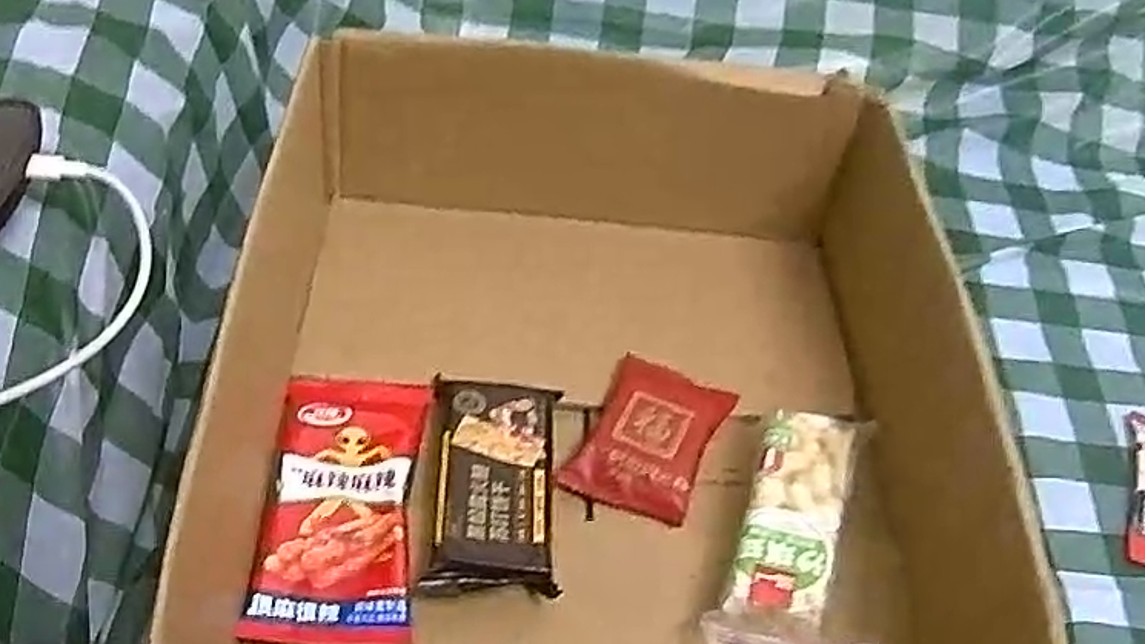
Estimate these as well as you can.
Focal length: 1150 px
Operator: Compared with the cardboard box seen at column 527, row 214, which side is the red spicy strip pack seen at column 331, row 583 on in the image, left or right? Answer in JSON.
Robot: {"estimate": "left"}
Operator: Say whether the small red packet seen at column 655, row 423 appears up or down from the red spicy strip pack in the image. Answer in JSON.
Robot: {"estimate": "up"}
Operator: Which direction in the image, down or up, should the cardboard box seen at column 527, row 214 be moved toward the red spicy strip pack? Answer in JSON.
Robot: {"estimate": "down"}
Operator: Horizontally in the image, is the red spicy strip pack on the left or the right of the small red packet? Answer in JSON.
Robot: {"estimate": "left"}
